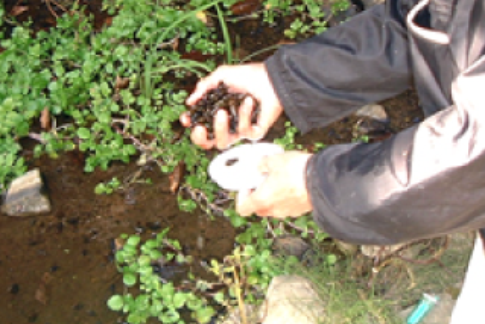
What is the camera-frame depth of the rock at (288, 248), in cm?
286.3
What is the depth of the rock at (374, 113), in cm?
347.3
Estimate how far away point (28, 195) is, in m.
3.010
